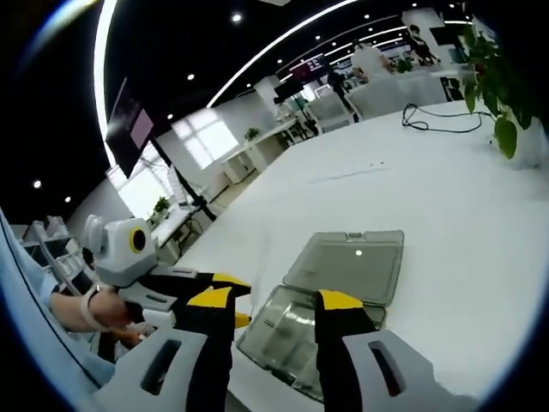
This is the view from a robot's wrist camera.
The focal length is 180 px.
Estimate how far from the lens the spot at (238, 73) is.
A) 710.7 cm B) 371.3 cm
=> B
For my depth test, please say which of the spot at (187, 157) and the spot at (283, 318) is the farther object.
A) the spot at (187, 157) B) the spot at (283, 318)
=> A
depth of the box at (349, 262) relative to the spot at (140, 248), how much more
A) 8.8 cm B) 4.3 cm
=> A
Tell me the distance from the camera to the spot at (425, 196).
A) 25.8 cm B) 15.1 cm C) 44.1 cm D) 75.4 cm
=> A
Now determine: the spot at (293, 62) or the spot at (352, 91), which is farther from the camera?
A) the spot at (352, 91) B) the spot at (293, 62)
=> B
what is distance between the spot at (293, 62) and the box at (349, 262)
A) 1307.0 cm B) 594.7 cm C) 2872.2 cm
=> B
